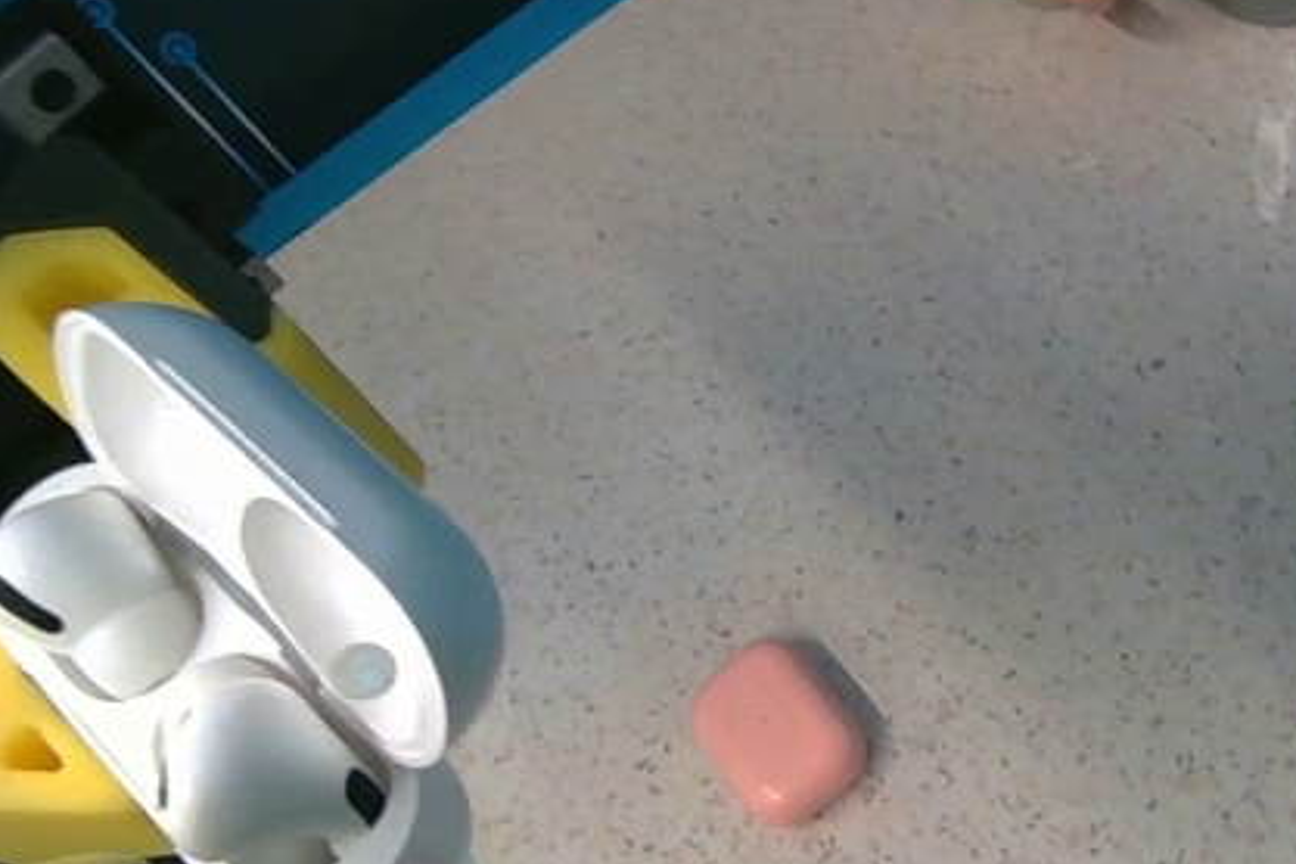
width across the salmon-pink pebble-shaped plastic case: 4 cm
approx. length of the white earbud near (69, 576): 2 cm
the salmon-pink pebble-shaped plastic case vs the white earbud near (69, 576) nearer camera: the white earbud
